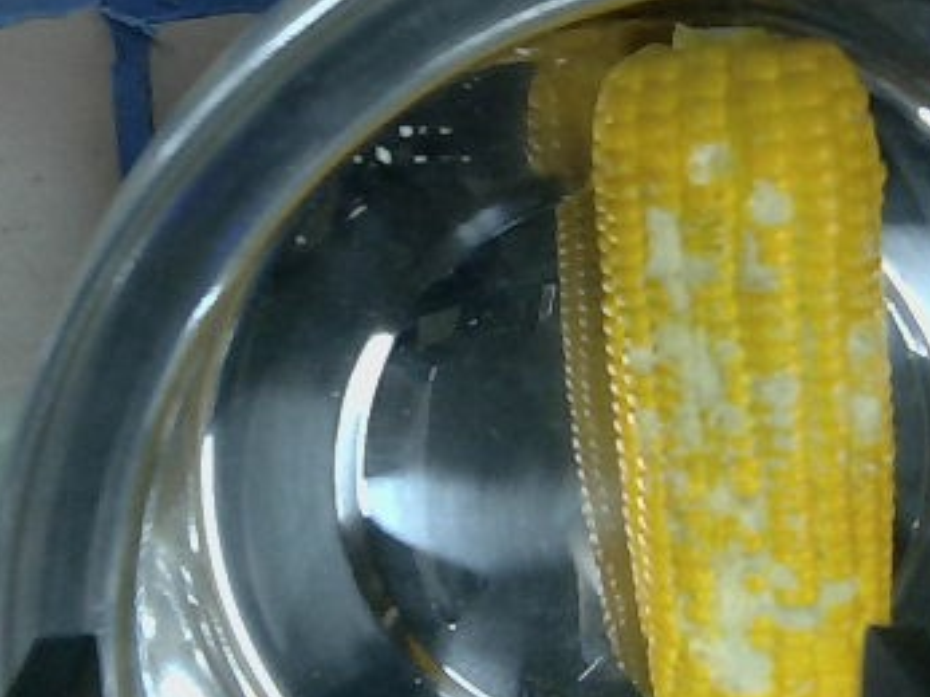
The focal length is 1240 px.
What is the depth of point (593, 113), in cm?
23.6
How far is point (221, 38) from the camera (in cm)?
30.7
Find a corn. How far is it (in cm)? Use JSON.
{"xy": [738, 175], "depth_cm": 21.5}
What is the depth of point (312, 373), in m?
0.273
